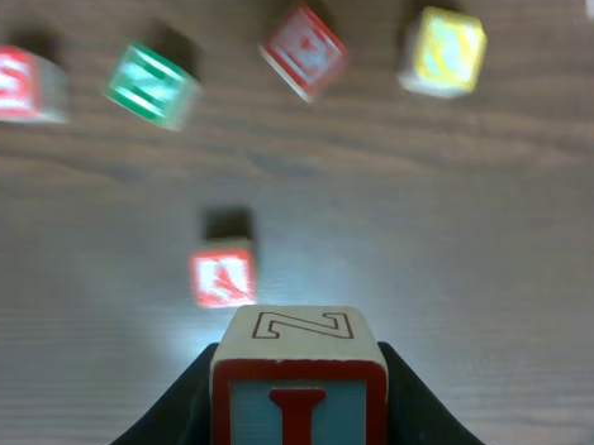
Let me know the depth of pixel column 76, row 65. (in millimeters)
Roughly 221 millimeters
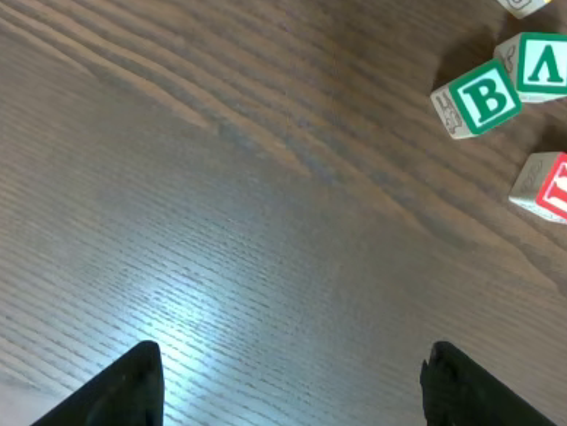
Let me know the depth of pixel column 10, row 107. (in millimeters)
Roughly 269 millimeters
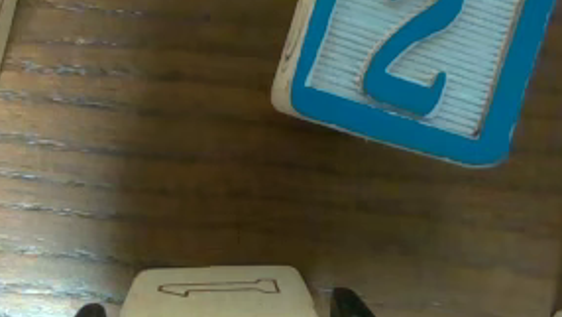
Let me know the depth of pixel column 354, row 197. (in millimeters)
Roughly 116 millimeters
